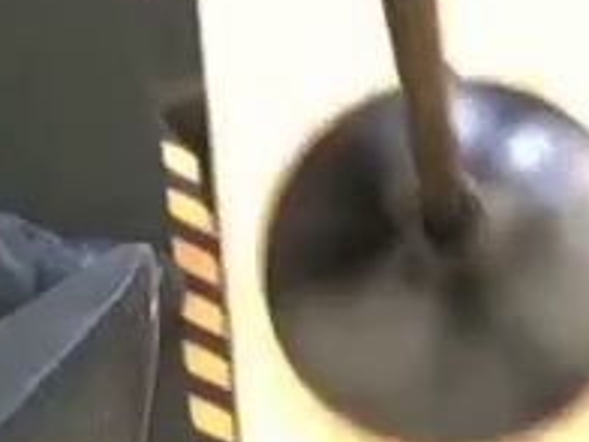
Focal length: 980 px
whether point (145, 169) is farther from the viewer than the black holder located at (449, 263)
Yep
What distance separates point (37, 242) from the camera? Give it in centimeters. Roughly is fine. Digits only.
119
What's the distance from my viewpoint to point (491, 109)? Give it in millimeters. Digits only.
172
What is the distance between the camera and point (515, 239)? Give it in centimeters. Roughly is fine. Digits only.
16
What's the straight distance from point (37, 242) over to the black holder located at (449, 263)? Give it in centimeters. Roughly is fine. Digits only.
109
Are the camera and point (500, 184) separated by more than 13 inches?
Nope
